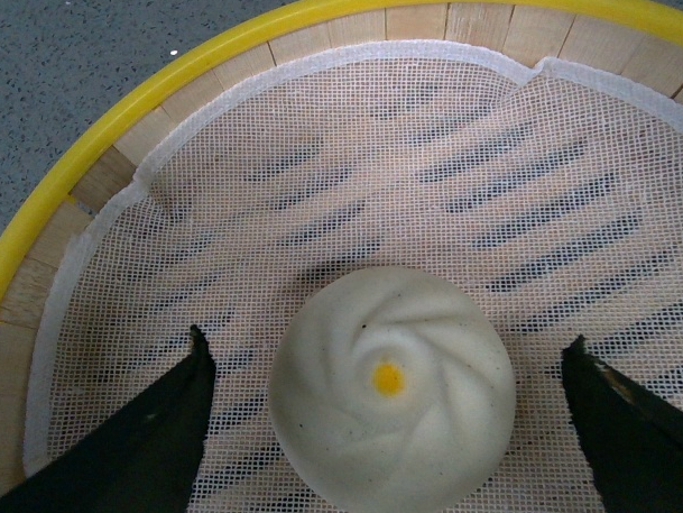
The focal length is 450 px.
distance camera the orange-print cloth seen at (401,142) Orange-print cloth not found.
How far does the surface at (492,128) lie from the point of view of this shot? 141 mm.
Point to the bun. (388,397)
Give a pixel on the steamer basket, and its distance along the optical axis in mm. (110,172), 124 mm
